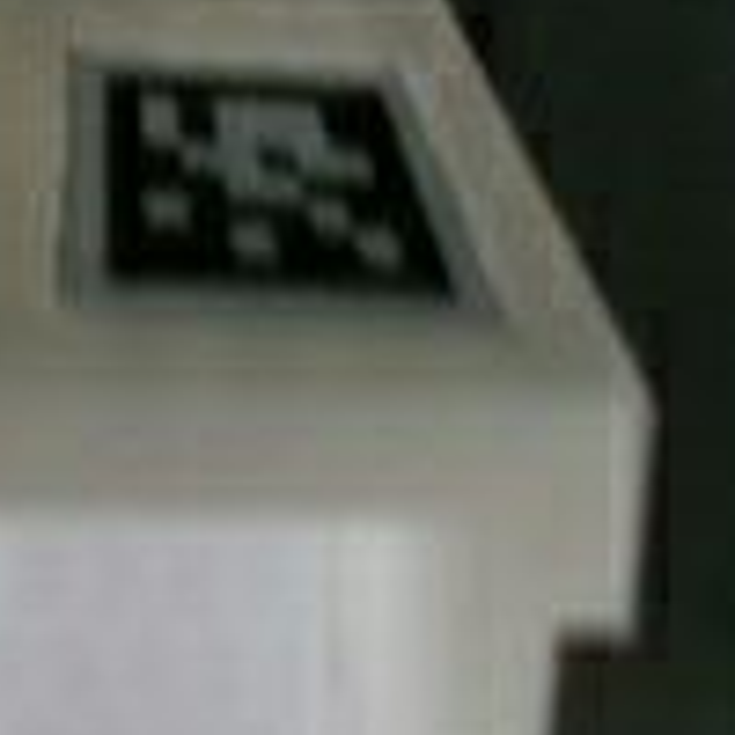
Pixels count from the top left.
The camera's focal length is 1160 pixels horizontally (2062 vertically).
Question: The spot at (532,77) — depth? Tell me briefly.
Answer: Roughly 105 mm from the viewpoint.

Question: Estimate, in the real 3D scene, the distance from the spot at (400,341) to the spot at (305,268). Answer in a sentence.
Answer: I get 7 mm.

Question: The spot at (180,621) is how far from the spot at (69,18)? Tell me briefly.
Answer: Roughly 37 mm.

